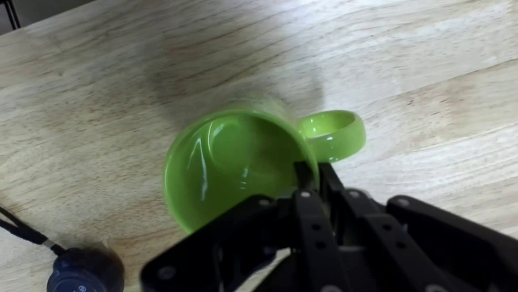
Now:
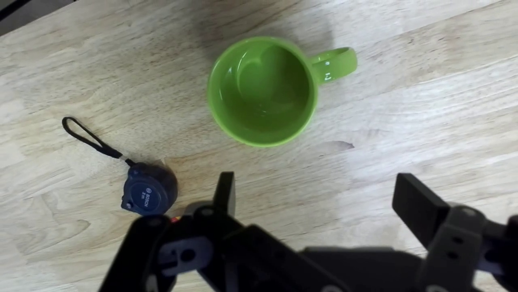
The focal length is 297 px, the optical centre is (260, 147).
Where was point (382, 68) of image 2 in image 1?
[378, 132]
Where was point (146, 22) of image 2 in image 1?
[83, 71]
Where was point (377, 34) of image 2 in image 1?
[372, 93]
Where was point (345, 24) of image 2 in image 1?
[335, 81]
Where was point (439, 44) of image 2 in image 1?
[441, 107]
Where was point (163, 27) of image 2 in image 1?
[106, 78]
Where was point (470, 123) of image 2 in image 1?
[475, 193]
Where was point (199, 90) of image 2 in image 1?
[154, 156]
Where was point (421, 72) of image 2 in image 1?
[422, 137]
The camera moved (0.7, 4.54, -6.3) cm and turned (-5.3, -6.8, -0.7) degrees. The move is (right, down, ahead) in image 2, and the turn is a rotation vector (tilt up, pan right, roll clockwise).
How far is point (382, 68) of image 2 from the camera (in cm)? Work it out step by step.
Same point in image 1: (378, 132)
Lens distortion: small
With the camera's turn undone = (378, 132) rotated by (5.3, 6.8, 0.7) degrees = (423, 104)
Parallax in x = 423 − 382 = 41 px
Pixels from centre = 423 − 260 = 163 px
Depth = (focal length × move right − pixels from centre × move ahead) ÷ parallax = (297 × 0.7 − 163 × (-6.3)) ÷ 41 = (207.9 − (-1026.9)) ÷ 41 = 1234.8 ÷ 41 = 30.1 cm
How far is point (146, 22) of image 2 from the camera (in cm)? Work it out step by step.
Same point in image 1: (83, 71)
Lens distortion: small
With the camera's turn undone = (83, 71) rotated by (5.3, 6.8, 0.7) degrees = (125, 45)
Parallax in y = 45 − 22 = 23 px
Pixels from centre = 45 − 147 = -102 px
Depth = (focal length × move down − pixels from centre × move ahead) ÷ parallax = (297 × 4.54 − (-102) × (-6.3)) ÷ 23 = (1348.38 − 642.6) ÷ 23 = 705.78 ÷ 23 = 30.7 cm
